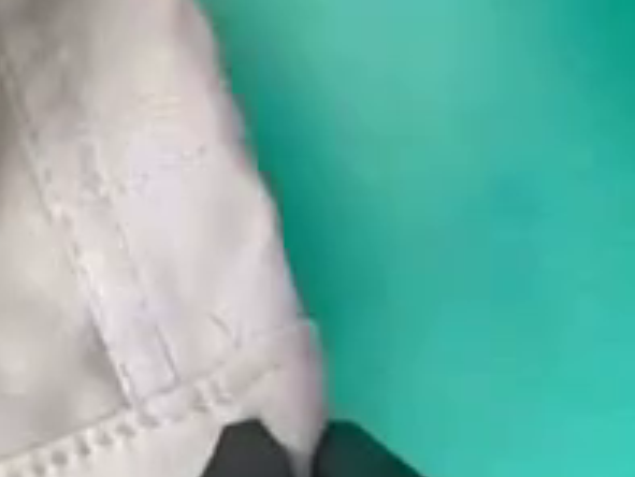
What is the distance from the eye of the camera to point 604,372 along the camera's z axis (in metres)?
0.172

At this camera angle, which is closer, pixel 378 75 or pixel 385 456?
pixel 385 456

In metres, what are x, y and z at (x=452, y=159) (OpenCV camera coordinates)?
(0.020, -0.012, 0.164)

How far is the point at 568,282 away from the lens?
169 mm

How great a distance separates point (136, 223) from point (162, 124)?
14mm

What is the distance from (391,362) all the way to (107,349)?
0.151 ft

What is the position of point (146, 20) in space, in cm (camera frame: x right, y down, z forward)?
(-2.4, -3.0, 14.7)

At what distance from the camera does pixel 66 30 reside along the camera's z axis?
0.482 feet

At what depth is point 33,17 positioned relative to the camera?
0.481 ft

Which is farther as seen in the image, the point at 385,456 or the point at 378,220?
the point at 378,220

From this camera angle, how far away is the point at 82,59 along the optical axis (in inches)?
5.79

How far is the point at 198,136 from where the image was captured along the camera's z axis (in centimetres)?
14.5

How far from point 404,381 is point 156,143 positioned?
56 mm

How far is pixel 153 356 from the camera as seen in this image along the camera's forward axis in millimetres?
146

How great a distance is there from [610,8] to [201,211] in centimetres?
6.9

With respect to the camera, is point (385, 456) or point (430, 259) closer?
point (385, 456)

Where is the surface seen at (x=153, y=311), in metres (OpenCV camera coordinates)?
(-0.023, 0.010, 0.145)

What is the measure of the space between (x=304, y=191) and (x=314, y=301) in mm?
17

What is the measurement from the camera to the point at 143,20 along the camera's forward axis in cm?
14.7

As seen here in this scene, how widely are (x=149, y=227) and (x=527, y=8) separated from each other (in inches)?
2.57

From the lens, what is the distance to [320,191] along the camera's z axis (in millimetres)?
162
